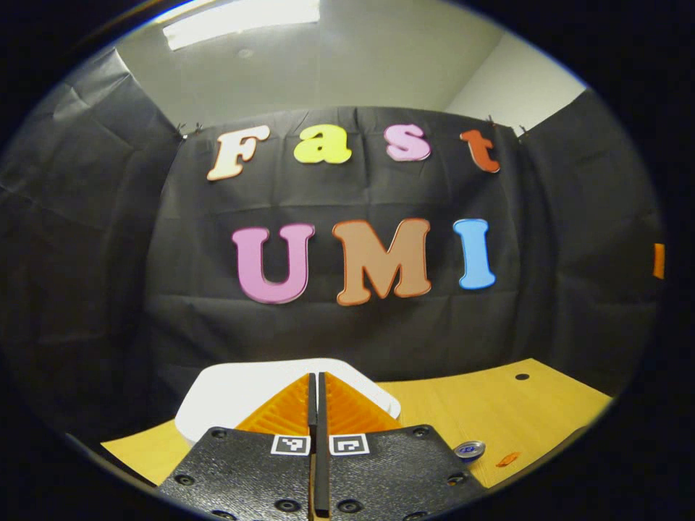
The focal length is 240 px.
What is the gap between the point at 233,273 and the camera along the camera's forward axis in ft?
2.353

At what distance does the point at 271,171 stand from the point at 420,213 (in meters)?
0.560

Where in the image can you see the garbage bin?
(234, 401)

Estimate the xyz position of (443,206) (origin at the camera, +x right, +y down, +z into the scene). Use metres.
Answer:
(0.344, -0.214, 0.744)

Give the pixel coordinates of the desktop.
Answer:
(508, 406)

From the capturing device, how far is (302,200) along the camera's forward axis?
73.9 centimetres

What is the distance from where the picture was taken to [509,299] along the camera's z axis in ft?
2.212

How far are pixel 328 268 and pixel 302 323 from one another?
0.730ft

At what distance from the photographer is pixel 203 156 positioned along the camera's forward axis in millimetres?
772

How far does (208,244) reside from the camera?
72.5 centimetres

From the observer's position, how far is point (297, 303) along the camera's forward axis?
0.710 m

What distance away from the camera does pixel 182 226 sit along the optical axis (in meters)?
0.726

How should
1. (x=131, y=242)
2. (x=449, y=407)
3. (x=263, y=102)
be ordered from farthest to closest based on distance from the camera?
(x=263, y=102) → (x=131, y=242) → (x=449, y=407)

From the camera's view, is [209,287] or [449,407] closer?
[449,407]

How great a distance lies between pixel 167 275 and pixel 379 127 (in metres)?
1.101

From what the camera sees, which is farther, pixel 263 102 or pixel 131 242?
pixel 263 102

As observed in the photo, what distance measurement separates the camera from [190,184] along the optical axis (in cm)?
75.0

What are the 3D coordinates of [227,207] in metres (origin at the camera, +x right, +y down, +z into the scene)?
(-0.434, -0.225, 0.738)

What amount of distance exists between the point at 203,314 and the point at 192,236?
1.114 feet

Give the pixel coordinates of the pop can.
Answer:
[469,449]
